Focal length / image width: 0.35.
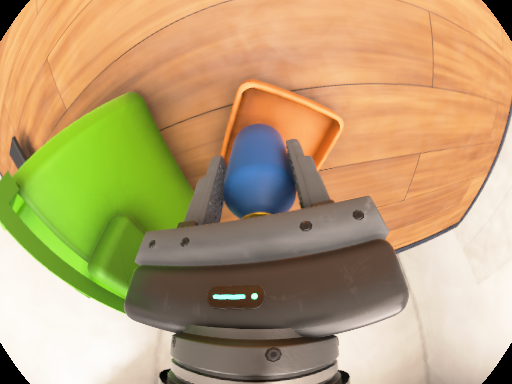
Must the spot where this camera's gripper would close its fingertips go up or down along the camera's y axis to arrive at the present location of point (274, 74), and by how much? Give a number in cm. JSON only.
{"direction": "up", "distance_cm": 9.6}

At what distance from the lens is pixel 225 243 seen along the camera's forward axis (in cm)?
6.6

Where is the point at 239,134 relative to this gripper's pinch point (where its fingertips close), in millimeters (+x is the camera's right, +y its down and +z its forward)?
(-16, -27, 19)

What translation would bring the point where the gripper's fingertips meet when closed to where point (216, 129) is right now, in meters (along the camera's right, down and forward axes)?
(-0.049, -0.047, 0.057)

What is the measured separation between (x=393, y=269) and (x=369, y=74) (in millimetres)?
218

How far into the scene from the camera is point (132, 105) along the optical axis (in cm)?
15.0

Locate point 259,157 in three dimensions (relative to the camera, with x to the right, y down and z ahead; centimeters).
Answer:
(0.2, -2.4, 12.2)

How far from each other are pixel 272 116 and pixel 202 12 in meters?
0.147

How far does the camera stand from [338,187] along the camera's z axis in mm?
271

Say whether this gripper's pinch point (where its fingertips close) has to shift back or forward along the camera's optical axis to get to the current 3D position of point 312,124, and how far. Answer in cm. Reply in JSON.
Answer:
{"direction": "forward", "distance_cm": 4.5}

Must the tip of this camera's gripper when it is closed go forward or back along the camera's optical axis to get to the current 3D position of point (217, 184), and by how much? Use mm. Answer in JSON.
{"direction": "back", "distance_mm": 25}

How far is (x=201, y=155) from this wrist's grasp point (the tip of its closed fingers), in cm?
11.3

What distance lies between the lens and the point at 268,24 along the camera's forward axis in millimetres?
124

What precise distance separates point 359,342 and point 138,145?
7.914 ft

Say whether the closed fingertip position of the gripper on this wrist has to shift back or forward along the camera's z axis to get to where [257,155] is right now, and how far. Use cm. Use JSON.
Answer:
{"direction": "back", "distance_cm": 2.8}

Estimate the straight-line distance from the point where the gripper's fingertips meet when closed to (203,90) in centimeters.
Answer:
10.6

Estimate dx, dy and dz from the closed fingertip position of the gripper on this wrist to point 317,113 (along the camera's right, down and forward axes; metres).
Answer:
(0.072, -0.061, 0.035)

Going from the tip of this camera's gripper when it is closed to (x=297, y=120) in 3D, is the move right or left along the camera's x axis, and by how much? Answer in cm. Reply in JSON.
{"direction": "right", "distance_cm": 4.9}

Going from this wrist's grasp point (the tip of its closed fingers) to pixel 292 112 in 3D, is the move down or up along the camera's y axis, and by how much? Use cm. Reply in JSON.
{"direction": "up", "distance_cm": 6.0}

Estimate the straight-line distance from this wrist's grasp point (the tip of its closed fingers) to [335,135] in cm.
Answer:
9.8
